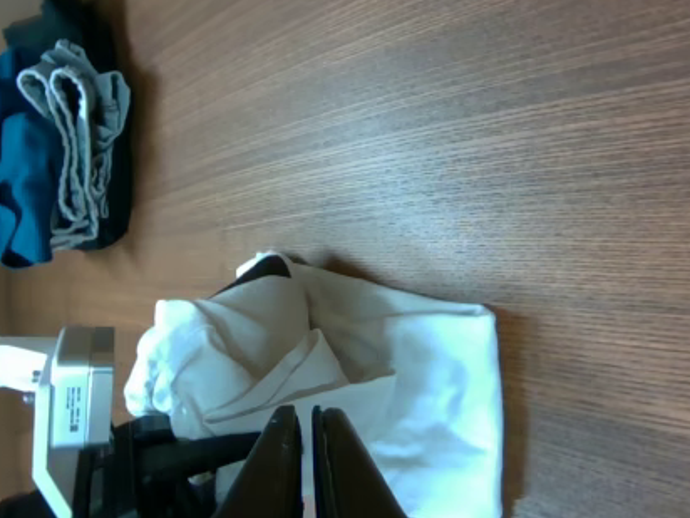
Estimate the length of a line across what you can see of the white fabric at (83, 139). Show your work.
Real span: about 18.1 cm
Edges: (62, 40), (100, 217)
Span in pixels = sqrt((100 - 62)^2 + (217 - 40)^2) = 181 px
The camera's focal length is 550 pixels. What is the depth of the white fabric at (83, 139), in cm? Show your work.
Depth = focal length * real span / span in pixels = 550 * 18.1 / 181 = 55.0 cm
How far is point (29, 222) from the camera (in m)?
0.529
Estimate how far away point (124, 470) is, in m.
0.234
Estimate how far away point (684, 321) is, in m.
0.228
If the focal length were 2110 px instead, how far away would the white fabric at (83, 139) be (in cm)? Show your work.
Depth = focal length * real span / span in pixels = 2110 * 18.1 / 181 = 211.0 cm
